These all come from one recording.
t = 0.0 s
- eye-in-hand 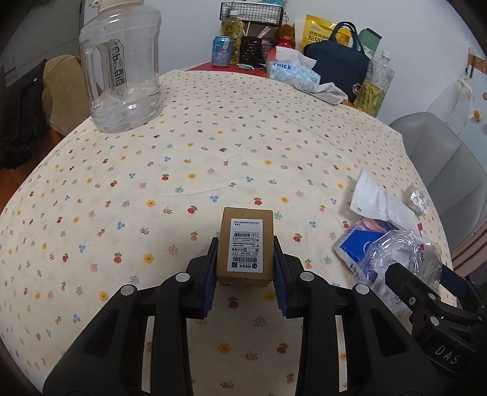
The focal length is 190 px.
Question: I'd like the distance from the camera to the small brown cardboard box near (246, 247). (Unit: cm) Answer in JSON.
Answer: {"result_cm": 10.3}

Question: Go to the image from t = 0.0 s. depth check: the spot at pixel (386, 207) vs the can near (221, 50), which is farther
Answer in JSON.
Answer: {"result": "can near (221, 50)"}

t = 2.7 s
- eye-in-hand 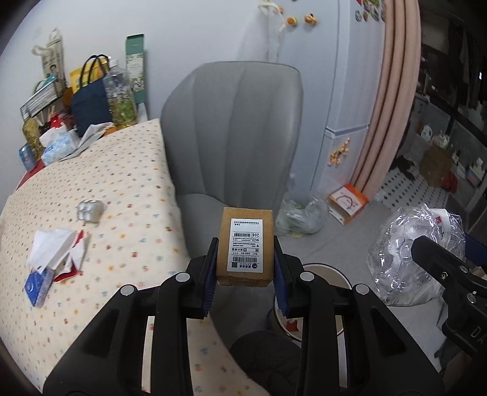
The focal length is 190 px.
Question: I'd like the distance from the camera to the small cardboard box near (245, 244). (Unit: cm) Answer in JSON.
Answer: {"result_cm": 10.4}

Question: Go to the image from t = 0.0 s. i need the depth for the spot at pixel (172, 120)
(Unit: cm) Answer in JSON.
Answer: {"result_cm": 23.8}

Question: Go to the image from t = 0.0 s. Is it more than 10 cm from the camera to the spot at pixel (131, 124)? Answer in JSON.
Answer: {"result": true}

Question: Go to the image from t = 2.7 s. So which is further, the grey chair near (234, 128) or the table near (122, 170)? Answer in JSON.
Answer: {"result": "grey chair"}

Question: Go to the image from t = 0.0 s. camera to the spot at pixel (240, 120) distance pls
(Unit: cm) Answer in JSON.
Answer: {"result_cm": 25.9}

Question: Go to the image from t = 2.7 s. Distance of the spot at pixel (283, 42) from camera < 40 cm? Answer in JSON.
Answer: {"result": false}

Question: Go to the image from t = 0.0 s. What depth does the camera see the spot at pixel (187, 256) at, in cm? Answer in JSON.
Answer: {"result_cm": 12.4}

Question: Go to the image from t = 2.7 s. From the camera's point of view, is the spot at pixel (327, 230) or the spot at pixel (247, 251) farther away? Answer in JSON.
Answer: {"result": "spot at pixel (327, 230)"}

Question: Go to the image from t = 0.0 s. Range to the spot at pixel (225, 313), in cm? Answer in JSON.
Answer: {"result_cm": 10.2}

